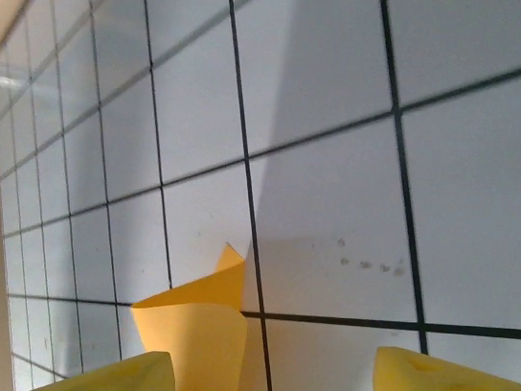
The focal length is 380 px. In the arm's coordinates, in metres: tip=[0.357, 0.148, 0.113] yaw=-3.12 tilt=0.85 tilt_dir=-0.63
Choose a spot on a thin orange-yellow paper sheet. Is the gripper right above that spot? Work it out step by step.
Thin orange-yellow paper sheet: pixel (193, 322)
Where the gripper would land: (428, 304)
Gap right in the image ≈ -0.107 m
Gap up in the image ≈ -0.014 m
Image right, in the arm's axes = (cos(yaw), sin(yaw)) = (cos(-3.12), sin(-3.12)) = (-1.000, -0.022)
Image up, in the arm's axes = (-sin(yaw), cos(yaw)) = (0.022, -1.000)
Move = gap right · image right + gap up · image up = -0.107 · (-1.000, -0.022) + (-0.014) · (0.022, -1.000) = (0.107, 0.016) m
Target = tip + move = (0.357, 0.148) + (0.107, 0.016) = (0.464, 0.164) m
Length of the move = √(0.107² + 0.016²) = 0.108 m
Lined up (within 0.02 m)? 0.108 ≥ 0.02, so no
